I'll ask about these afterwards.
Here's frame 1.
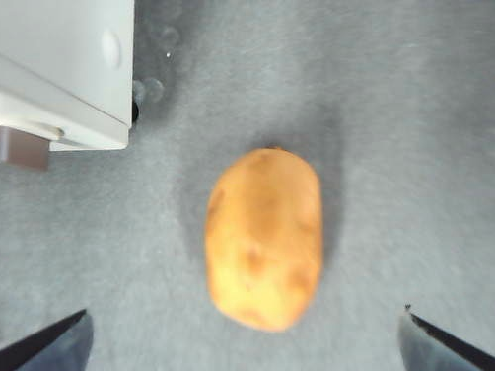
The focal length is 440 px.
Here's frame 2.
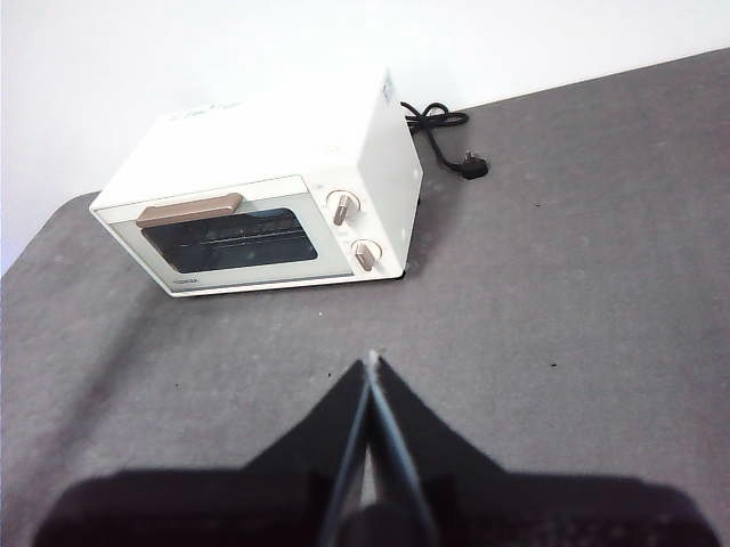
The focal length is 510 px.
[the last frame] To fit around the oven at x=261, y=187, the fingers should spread 251 millimetres.
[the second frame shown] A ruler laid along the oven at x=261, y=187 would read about 425 millimetres.
